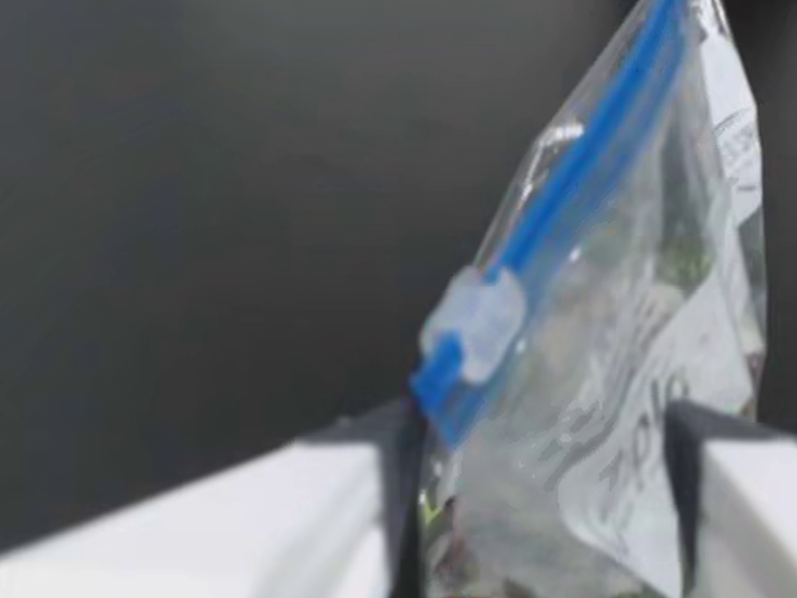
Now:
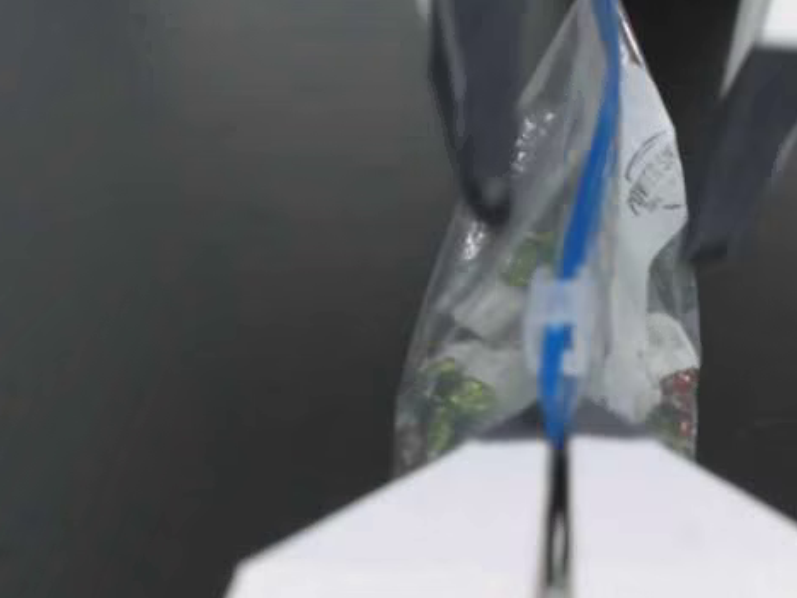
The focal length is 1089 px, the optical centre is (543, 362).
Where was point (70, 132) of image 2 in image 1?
[112, 71]
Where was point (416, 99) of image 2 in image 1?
[467, 63]
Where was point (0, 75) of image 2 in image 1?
[43, 10]
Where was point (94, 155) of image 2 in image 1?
[135, 97]
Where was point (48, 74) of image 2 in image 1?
[92, 11]
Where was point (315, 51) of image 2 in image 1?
[366, 8]
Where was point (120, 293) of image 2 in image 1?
[156, 238]
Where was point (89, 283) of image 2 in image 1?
[125, 226]
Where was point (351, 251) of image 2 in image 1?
[396, 211]
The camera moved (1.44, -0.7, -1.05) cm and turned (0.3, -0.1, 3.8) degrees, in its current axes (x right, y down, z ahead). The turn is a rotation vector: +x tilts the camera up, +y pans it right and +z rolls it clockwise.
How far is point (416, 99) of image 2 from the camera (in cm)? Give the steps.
Match in image 1: (467, 63)
Lens distortion: small
With the camera's turn undone = (467, 63) rotated by (-0.3, 0.1, -3.8) degrees = (450, 75)
Disparity in x = 450 − 416 = 34 px
Pixels from centre = 450 − 543 = -93 px
Depth = (focal length × move right − pixels from centre × move ahead) ÷ disparity = (1089 × 1.44 − (-93) × (-1.05)) ÷ 34 = (1568.16 − 97.65) ÷ 34 = 1470.51 ÷ 34 = 43.3 cm
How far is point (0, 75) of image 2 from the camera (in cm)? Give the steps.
Match in image 1: (43, 10)
Lens distortion: small
With the camera's turn undone = (43, 10) rotated by (-0.3, 0.1, -3.8) degrees = (24, 50)
Disparity in y = 50 − 75 = -25 px
Pixels from centre = 50 − 362 = -312 px
Depth = (focal length × move down − pixels from centre × move ahead) ÷ disparity = (1089 × (-0.7) − (-312) × (-1.05)) ÷ (-25) = (-762.3 − 327.6) ÷ (-25) = -1089.9 ÷ (-25) = 43.6 cm
